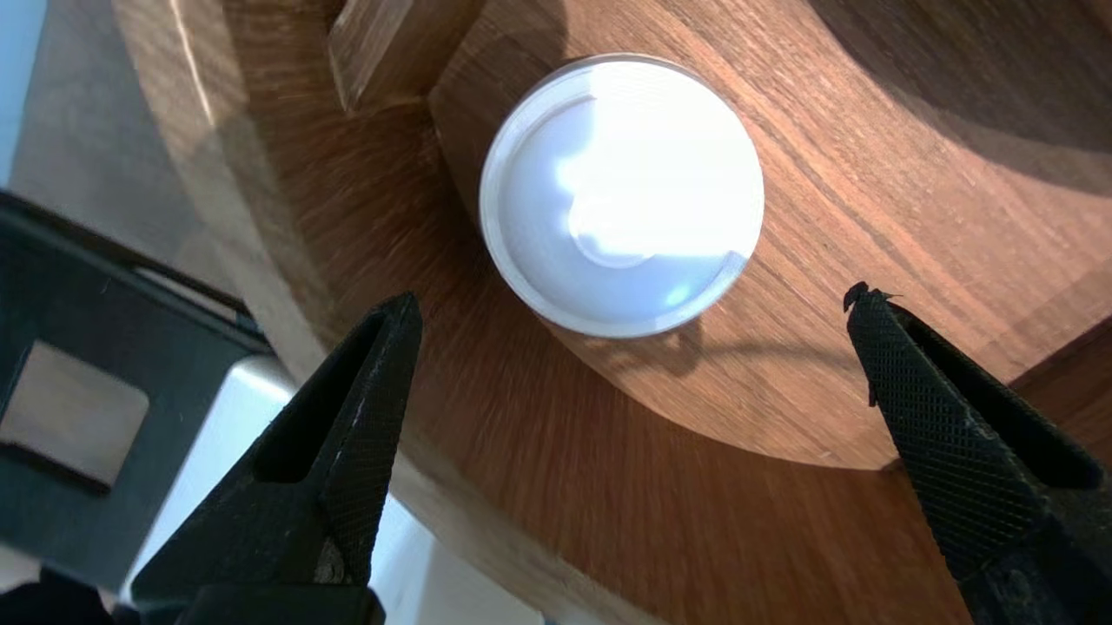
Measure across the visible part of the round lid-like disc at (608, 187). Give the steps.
Physical size ≈ 7.7 cm
Opposite edges: (516, 105), (725, 292)
Size in the image = √((725 - 516)² + (292 - 105)²) = 280 px
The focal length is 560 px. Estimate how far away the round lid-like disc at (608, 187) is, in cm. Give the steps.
Distance from the camera = focal length × physical size / size in the image = 560 × 7.7 / 280 = 15.4 cm
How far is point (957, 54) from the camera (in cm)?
17.5
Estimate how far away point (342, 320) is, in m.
0.125
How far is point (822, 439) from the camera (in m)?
0.244
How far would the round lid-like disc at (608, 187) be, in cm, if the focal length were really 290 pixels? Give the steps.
Distance from the camera = focal length × physical size / size in the image = 290 × 7.7 / 280 = 8.0 cm
